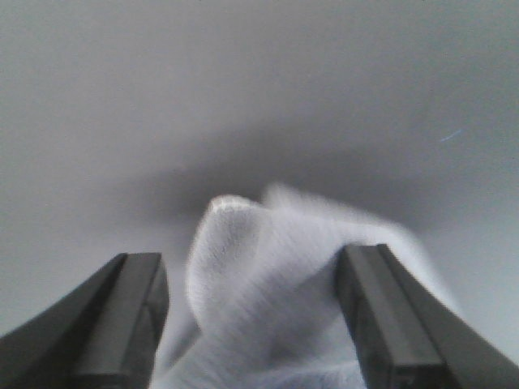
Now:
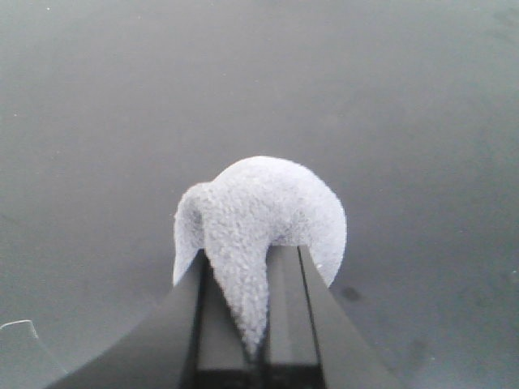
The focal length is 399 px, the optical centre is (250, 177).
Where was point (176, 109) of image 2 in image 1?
out of view
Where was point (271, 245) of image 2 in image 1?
moved
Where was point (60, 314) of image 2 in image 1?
out of view
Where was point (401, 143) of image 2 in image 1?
out of view
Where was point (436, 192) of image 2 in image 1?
out of view
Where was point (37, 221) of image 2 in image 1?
out of view
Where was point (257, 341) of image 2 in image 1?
moved
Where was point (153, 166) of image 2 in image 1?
[144, 107]
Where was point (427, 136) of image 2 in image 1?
out of view
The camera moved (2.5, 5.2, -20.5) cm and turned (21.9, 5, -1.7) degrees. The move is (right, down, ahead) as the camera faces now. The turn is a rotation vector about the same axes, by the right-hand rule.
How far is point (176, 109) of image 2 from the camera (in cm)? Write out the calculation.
In image 1: out of view, so can't triangulate
Depth ≈ 44.3 cm
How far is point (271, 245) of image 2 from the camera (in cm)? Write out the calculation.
In image 1: it moved, so can't triangulate
Depth ≈ 11.6 cm
